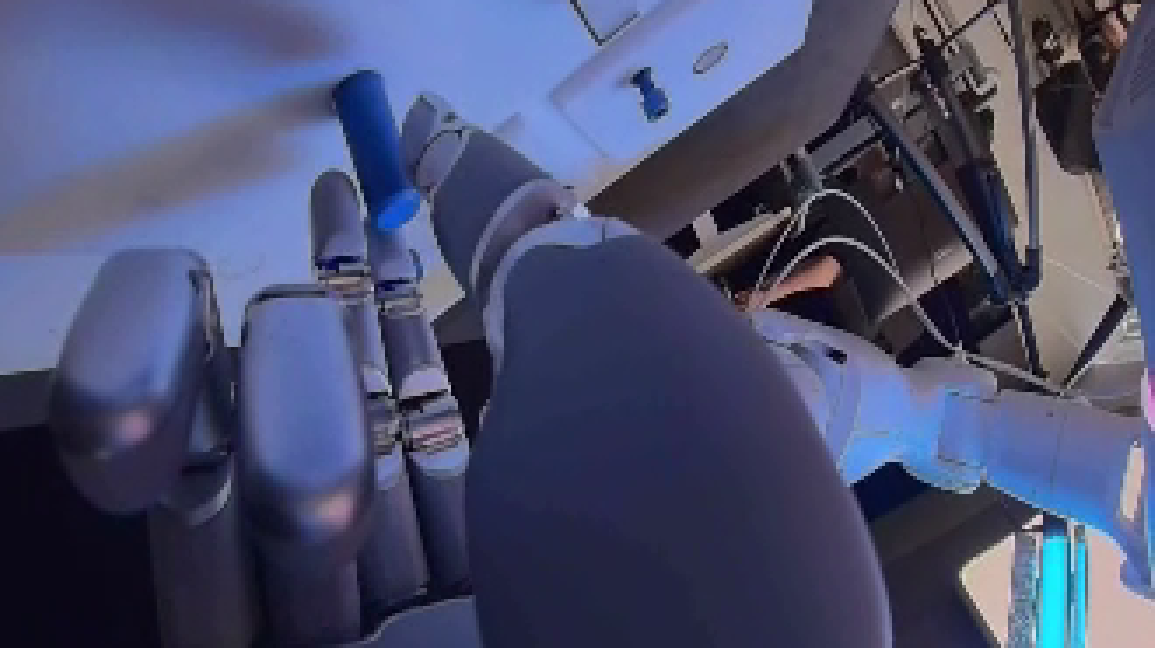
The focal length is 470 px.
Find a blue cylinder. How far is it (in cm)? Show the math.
Pixel: (365, 110)
Opposite edges: (354, 76), (400, 227)
Size in the image = √((400 - 354)² + (227 - 76)²) = 158 px
True size ≈ 4.2 cm
Depth = focal length × true size / size in the image = 470 × 4.2 / 158 = 12.5 cm
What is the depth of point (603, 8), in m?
0.142
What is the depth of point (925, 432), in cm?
34.5
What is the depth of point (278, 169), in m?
0.162
